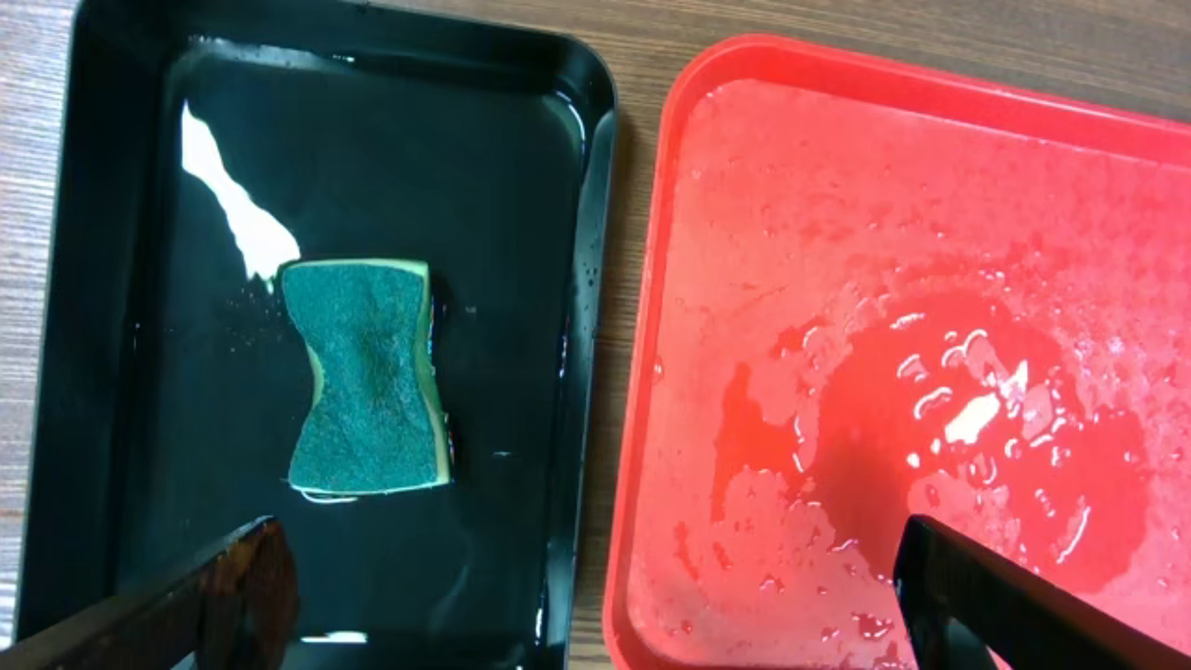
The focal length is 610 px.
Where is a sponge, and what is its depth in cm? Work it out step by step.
Position in the image: (374, 449)
Edges: (361, 261), (370, 494)
Apparent size = √((370 − 361)² + (494 − 261)²) = 233 px
Real size ≈ 8.6 cm
Depth = focal length × real size ÷ apparent size = 610 × 8.6 ÷ 233 = 22.5 cm
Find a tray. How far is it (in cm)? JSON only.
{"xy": [412, 129], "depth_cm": 25.3}
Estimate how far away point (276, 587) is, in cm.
9.0
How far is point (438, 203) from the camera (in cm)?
25.5
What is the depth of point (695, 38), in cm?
27.6
